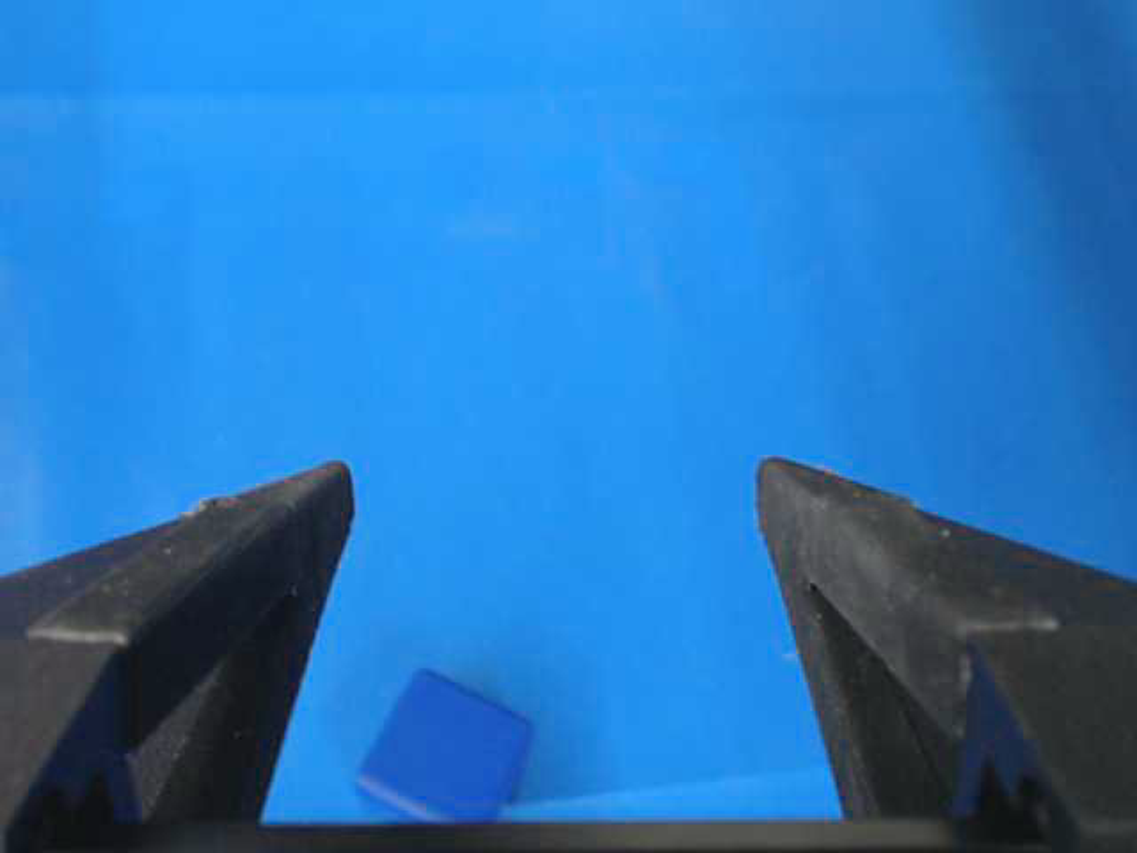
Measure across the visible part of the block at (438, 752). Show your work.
True size ≈ 4.5 cm
Endpoints: (384, 725), (516, 791)
Apparent size = √((516 - 384)² + (791 - 725)²) = 148 px
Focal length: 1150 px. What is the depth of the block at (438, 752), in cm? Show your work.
Depth = focal length · true size / apparent size = 1150 · 4.5 / 148 = 35.0 cm
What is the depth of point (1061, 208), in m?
0.48
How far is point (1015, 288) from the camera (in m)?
0.46
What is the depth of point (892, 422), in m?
0.44
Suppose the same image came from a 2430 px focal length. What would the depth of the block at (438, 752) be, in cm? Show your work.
Depth = focal length · true size / apparent size = 2430 · 4.5 / 148 = 73.9 cm
